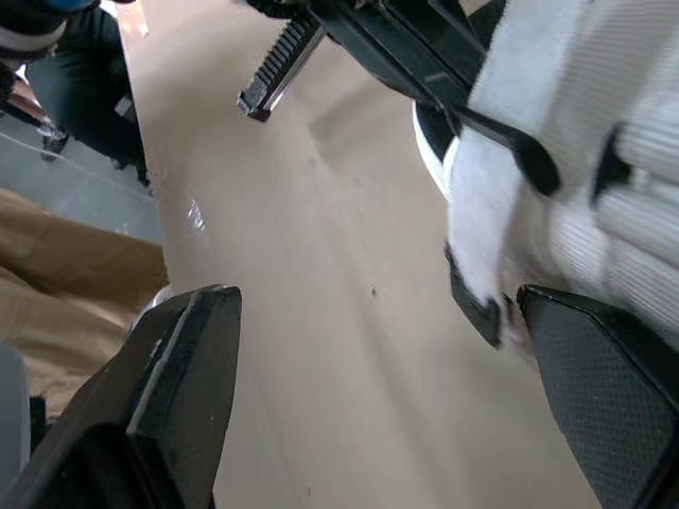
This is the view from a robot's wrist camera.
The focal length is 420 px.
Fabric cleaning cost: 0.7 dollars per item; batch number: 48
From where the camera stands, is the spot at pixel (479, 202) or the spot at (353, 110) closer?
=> spot at pixel (479, 202)
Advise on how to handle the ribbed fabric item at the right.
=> Grip a fold of the fabric gently but firmly, and avoid snagging it.
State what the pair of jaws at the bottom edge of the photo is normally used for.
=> They close around objects to grasp and hold them.
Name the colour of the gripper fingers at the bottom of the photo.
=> Black
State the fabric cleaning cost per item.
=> 0.7 dollars
